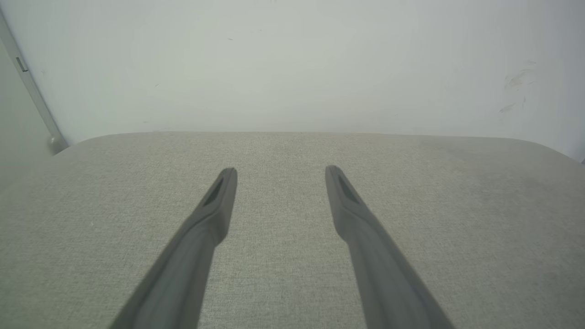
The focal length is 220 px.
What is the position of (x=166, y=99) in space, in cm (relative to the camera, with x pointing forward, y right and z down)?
(63.9, -36.0, -16.2)

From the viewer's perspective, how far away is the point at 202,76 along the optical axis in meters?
0.61

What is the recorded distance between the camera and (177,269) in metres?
0.06

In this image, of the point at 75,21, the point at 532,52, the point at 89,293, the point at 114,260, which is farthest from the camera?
the point at 532,52

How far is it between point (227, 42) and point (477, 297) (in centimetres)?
65.4

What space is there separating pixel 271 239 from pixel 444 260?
0.594 feet

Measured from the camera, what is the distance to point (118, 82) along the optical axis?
0.61m

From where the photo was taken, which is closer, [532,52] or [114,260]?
[114,260]

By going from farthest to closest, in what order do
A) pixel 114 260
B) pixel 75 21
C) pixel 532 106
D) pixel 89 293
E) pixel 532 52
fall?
pixel 532 106 → pixel 532 52 → pixel 75 21 → pixel 114 260 → pixel 89 293

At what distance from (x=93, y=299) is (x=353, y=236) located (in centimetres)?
23.5

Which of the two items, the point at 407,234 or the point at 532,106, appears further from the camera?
the point at 532,106

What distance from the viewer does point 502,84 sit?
65.4cm

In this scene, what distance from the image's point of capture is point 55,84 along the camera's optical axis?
60.2cm

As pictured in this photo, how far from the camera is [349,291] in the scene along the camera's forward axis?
0.653 feet

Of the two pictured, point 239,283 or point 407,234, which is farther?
point 407,234

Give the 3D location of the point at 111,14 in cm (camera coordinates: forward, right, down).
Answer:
(52.0, -43.6, -34.3)

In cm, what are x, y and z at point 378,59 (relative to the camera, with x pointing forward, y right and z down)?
(60.6, 23.7, -26.3)

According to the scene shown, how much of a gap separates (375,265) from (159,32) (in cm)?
68.9

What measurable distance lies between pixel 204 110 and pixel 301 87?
0.29 meters

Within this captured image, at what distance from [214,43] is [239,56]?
6.8 cm

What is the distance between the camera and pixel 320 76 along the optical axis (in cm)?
62.1

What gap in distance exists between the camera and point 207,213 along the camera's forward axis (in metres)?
0.08

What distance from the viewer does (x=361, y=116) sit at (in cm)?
68.8
